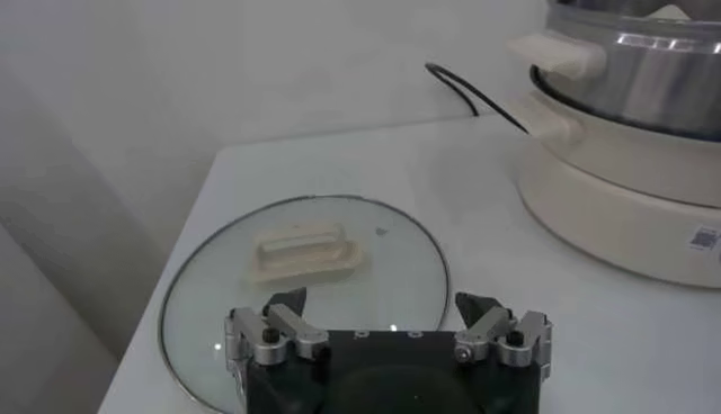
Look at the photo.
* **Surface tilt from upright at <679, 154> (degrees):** 7
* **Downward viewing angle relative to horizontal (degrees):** 37
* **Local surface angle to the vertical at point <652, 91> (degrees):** 1
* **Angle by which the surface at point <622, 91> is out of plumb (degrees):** 2
